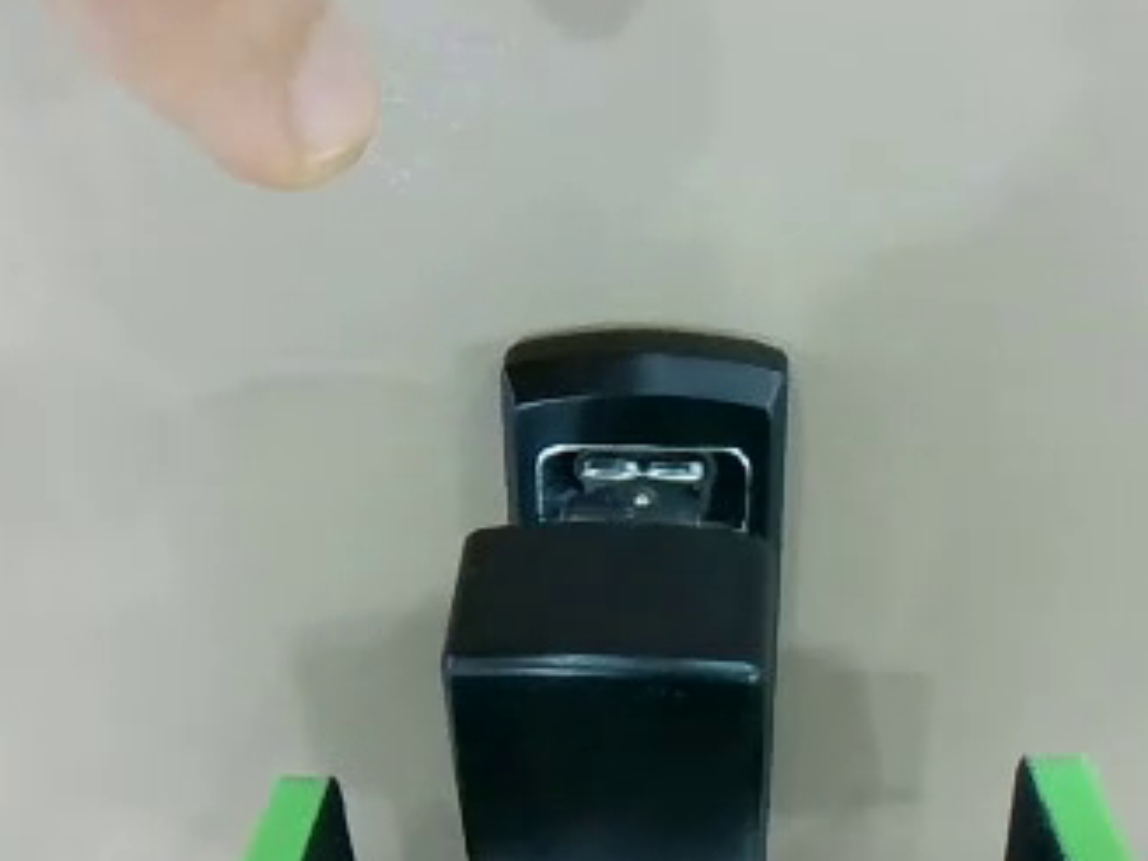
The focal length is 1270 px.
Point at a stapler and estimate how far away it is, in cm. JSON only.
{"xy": [621, 771], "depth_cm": 10.7}
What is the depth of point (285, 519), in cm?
15.9
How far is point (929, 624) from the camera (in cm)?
16.0
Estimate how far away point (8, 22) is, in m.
0.136
